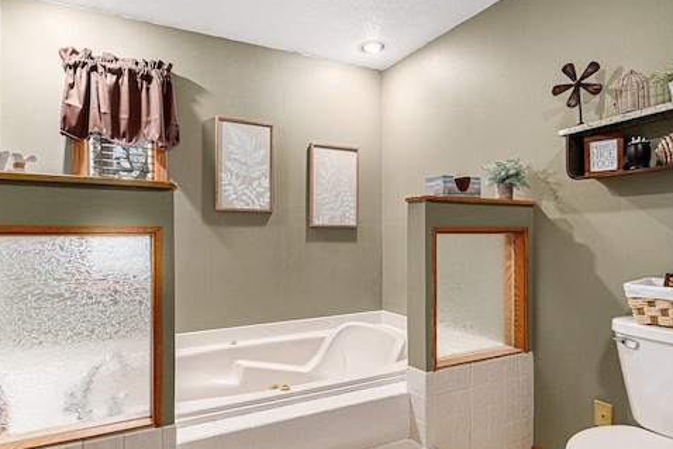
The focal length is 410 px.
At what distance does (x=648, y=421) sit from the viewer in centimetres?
168

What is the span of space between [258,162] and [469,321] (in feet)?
5.70

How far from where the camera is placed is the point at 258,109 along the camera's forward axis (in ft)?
9.77

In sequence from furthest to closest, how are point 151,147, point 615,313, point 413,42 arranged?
1. point 413,42
2. point 151,147
3. point 615,313

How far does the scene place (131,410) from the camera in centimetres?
143

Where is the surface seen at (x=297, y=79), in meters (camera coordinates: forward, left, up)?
(3.15, 0.31, 1.09)

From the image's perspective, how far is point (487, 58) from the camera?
2.68m

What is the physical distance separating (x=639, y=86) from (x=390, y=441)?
200cm

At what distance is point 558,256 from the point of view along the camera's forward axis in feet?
7.56

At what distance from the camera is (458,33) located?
2892mm

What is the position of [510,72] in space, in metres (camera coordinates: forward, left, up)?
(2.55, -1.01, 0.89)

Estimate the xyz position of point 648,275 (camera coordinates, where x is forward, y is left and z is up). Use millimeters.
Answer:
(1945, -1389, -234)

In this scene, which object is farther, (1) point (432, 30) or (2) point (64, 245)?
(1) point (432, 30)

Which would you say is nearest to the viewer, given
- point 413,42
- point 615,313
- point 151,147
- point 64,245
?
point 64,245

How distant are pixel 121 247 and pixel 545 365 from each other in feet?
7.38

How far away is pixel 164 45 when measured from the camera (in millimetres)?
2690

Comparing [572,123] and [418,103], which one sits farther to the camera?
[418,103]

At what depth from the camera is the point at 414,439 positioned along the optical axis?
6.76 feet

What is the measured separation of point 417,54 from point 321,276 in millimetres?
1831

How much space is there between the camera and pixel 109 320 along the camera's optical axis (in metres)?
1.42

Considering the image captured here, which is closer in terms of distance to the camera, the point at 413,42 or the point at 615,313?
the point at 615,313

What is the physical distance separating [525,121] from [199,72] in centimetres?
209

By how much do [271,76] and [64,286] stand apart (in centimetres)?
218
